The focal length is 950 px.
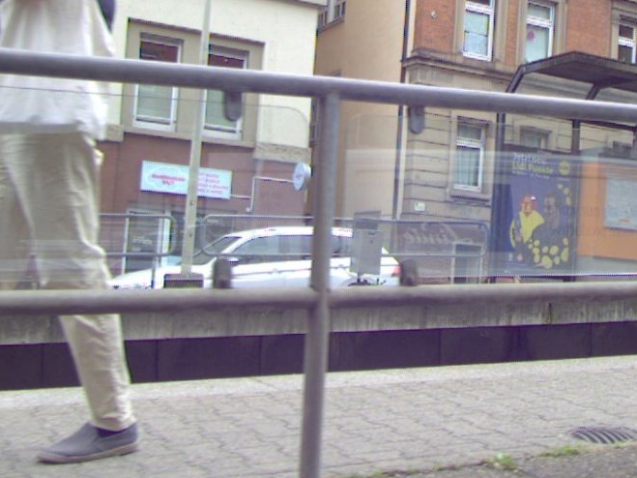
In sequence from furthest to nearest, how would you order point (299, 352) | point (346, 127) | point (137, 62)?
1. point (346, 127)
2. point (299, 352)
3. point (137, 62)

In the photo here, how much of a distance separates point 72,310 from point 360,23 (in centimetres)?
2459

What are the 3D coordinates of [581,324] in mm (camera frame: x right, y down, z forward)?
(3630, 1134, 12951)

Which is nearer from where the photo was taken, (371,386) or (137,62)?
(137,62)

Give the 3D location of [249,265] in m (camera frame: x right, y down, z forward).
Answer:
(-0.98, 0.36, 13.81)

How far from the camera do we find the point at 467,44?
957 inches

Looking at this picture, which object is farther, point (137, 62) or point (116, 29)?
point (116, 29)

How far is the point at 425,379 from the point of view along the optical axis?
10366 mm

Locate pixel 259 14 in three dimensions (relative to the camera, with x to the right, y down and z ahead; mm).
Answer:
(-1324, -4917, 21647)

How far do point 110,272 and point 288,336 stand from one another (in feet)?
29.5

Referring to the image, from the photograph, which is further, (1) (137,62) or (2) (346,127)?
(2) (346,127)

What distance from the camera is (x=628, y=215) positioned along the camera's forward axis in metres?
14.2

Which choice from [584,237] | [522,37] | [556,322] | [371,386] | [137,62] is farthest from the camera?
[522,37]

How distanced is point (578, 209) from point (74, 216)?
1247 cm

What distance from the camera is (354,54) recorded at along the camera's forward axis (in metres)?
26.5

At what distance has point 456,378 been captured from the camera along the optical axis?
34.4 feet

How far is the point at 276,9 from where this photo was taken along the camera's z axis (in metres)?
21.8

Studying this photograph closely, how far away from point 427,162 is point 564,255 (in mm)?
9754

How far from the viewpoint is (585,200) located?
1399 cm

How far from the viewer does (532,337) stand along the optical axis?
12589mm

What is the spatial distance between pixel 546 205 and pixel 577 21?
12963mm

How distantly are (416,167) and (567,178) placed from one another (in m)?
9.38

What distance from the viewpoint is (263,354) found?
11048 mm
